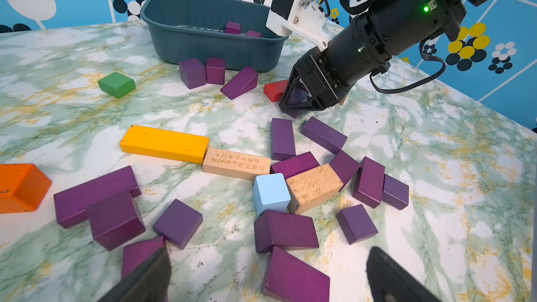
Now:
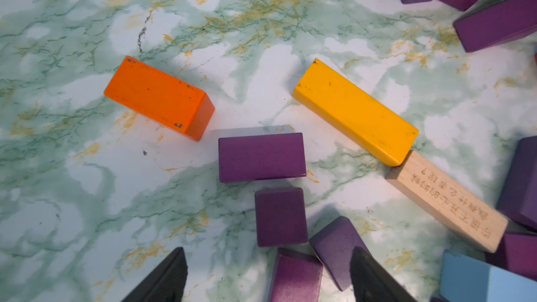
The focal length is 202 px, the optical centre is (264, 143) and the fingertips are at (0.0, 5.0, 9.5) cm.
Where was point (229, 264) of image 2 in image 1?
[80, 290]
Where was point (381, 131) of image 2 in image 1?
[186, 145]
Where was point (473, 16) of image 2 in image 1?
[226, 84]
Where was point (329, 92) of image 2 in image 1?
[146, 138]
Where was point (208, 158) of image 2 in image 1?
[47, 219]
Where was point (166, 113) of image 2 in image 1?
out of view
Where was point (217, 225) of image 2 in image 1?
[62, 265]
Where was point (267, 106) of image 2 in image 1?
[103, 164]
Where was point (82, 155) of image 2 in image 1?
out of view
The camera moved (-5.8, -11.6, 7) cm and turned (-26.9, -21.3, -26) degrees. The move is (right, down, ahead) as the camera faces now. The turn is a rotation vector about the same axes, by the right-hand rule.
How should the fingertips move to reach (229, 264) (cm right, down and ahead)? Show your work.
Same point in image 1: (80, 290)
Lens distortion: small
Without the rotation = (80, 290) rotated by (26.9, 21.3, 26) degrees = (184, 112)
Disparity in y = 112 - 264 = -152 px
Pixels from centre = 112 - 143 = -31 px
Depth = (focal length · move down - pixels from centre · move ahead) / disparity = (202 · (-11.6) - (-31) · 7) / (-152) = (-2343.2 - (-217)) / (-152) = -2126.2 / (-152) = 14.0 cm
Right of the camera ≈ -2.4 cm
Down from the camera ≈ 7.9 cm
Offset = (right, down, depth) - fingertips = (-2.4, 7.9, 14.0) - (0.0, 5.0, 9.5) = (-2.4, 2.9, 4.5) cm
Would closing now pinch that exact spot? no
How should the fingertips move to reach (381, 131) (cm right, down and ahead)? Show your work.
Same point in image 1: (186, 145)
Lens distortion: small
Without the rotation = (186, 145) rotated by (26.9, 21.3, 26) degrees = (289, 27)
Disparity in y = 27 - 131 = -104 px
Pixels from centre = 27 - 143 = -116 px
Depth = (focal length · move down - pixels from centre · move ahead) / disparity = (202 · (-11.6) - (-116) · 7) / (-104) = (-2343.2 - (-812)) / (-104) = -1531.2 / (-104) = 14.7 cm
Right of the camera = (x - centre x) · depth / focal length = (381 - 264) · 14.7 / 202 = 8.5 cm
Down from the camera = (y - centre y) · depth / focal length = (131 - 143) · 14.7 / 202 = -0.9 cm
Offset = (right, down, depth) - fingertips = (8.5, -0.9, 14.7) - (0.0, 5.0, 9.5) = (8.5, -5.9, 5.2) cm
Would closing now pinch that exact spot? no
